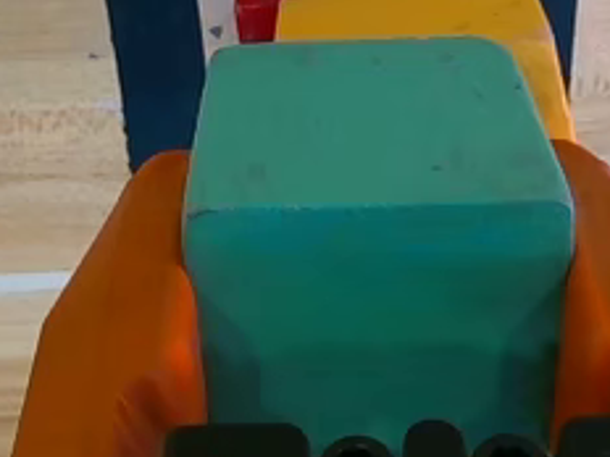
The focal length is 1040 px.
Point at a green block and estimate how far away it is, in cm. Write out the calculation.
Pixel: (374, 190)
Edges: (185, 251), (571, 239)
Size in the image = √((571 − 185)² + (251 − 239)²) = 386 px
Actual size ≈ 4.1 cm
Depth = focal length × actual size / size in the image = 1040 × 4.1 / 386 = 11.0 cm
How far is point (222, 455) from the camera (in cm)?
7.8
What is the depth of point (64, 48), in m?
0.23
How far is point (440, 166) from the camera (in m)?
0.11
